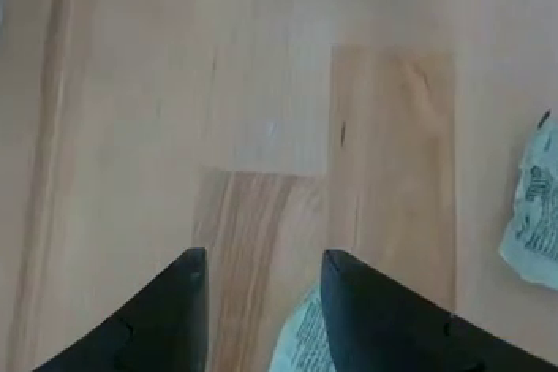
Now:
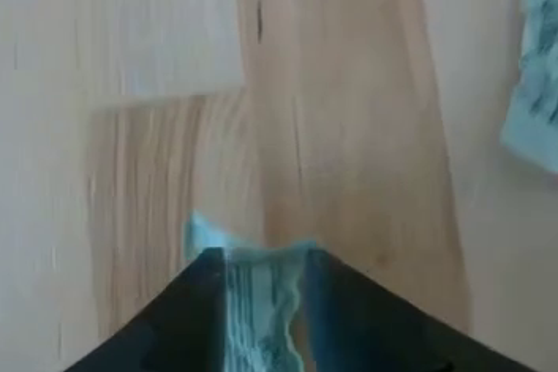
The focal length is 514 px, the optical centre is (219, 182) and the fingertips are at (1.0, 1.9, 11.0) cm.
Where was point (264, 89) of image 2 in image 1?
[339, 181]
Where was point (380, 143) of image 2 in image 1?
[412, 237]
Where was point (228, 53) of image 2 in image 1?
[318, 150]
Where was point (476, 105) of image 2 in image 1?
[481, 225]
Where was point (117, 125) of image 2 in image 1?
[227, 182]
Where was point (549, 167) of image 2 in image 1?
[522, 275]
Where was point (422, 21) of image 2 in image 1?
[453, 161]
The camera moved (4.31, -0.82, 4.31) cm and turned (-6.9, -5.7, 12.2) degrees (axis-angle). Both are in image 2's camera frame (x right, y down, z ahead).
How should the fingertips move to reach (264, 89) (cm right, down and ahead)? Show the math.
In image 1: (339, 181)
Lens distortion: small
With the camera's turn undone = (339, 181) rotated by (6.9, 5.7, -12.2) degrees = (386, 86)
Disparity in x = 386 − 264 = 122 px
Pixels from centre = 386 − 219 = 167 px
Depth = (focal length × move right − pixels from centre × move ahead) ÷ disparity = (514 × 4.31 − 167 × 4.31) ÷ 122 = (2215.34 − 719.77) ÷ 122 = 1495.57 ÷ 122 = 12.3 cm
Right of the camera = (x − centre x) × depth ÷ focal length = (264 − 219) × 12.3 ÷ 514 = 1.1 cm
Down from the camera = (y − centre y) × depth ÷ focal length = (89 − 182) × 12.3 ÷ 514 = -2.2 cm
From the fingertips = (right, down, depth) − fingertips = (1.1, -2.2, 12.3) − (1.0, 1.9, 11.0) = (0.1, -4.1, 1.3) cm
If I closed now, would that point be between the fingertips? no
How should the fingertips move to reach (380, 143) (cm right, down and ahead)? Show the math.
In image 1: (412, 237)
Lens distortion: small
With the camera's turn undone = (412, 237) rotated by (6.9, 5.7, -12.2) degrees = (473, 127)
Disparity in x = 473 − 380 = 93 px
Pixels from centre = 473 − 219 = 254 px
Depth = (focal length × move right − pixels from centre × move ahead) ÷ disparity = (514 × 4.31 − 254 × 4.31) ÷ 93 = (2215.34 − 1094.74) ÷ 93 = 1120.6 ÷ 93 = 12.0 cm
Right of the camera = (x − centre x) × depth ÷ focal length = (380 − 219) × 12.0 ÷ 514 = 3.8 cm
Down from the camera = (y − centre y) × depth ÷ focal length = (143 − 182) × 12.0 ÷ 514 = -0.9 cm
From the fingertips = (right, down, depth) − fingertips = (3.8, -0.9, 12.0) − (1.0, 1.9, 11.0) = (2.8, -2.8, 1.0) cm
If I closed now, would that point be between the fingertips? no
